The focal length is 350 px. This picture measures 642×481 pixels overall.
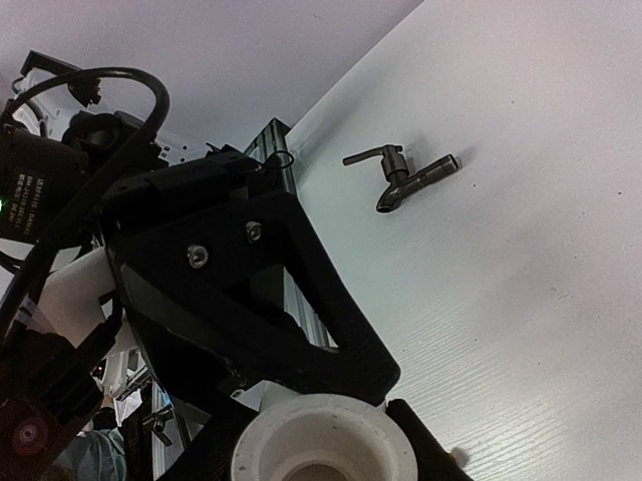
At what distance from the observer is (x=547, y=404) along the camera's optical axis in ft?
0.66

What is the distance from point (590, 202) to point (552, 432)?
18.7cm

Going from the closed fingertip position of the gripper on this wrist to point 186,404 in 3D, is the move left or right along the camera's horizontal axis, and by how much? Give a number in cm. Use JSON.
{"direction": "left", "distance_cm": 5.1}

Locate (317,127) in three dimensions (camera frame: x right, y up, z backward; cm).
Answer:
(0.7, 20.6, -60.7)

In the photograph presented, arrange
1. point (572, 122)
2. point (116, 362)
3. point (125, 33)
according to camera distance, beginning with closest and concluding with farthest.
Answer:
point (572, 122)
point (125, 33)
point (116, 362)

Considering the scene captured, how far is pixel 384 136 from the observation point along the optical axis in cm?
45.8

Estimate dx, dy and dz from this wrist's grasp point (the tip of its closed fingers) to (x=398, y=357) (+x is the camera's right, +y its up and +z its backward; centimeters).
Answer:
(8.1, -6.3, -22.7)

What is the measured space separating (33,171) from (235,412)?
0.14 m

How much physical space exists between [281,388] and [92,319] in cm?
7.9

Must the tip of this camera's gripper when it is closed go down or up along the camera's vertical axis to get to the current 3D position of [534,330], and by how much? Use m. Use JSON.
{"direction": "down", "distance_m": 0.020}

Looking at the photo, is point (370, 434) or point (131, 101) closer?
point (370, 434)

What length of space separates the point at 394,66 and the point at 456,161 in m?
0.25

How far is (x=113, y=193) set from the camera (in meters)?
0.10

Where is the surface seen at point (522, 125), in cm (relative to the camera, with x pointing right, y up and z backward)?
(21.5, 11.9, -29.9)

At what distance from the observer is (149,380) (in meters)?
0.81

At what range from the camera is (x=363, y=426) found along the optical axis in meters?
0.06

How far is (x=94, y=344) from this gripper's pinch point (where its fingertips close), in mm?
80

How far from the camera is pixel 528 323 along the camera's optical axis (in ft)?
0.78

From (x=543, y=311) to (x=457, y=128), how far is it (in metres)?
0.23

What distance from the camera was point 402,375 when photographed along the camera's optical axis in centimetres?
30.9

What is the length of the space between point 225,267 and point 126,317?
0.155 ft

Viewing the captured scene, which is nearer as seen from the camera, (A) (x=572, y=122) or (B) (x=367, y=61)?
(A) (x=572, y=122)

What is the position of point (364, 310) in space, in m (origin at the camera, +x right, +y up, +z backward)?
(0.057, -0.077, -0.377)

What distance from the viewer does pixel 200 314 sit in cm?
8.3

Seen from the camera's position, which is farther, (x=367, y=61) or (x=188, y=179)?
(x=367, y=61)

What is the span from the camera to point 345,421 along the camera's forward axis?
6.5 centimetres

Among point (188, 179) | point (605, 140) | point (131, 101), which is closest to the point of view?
point (188, 179)
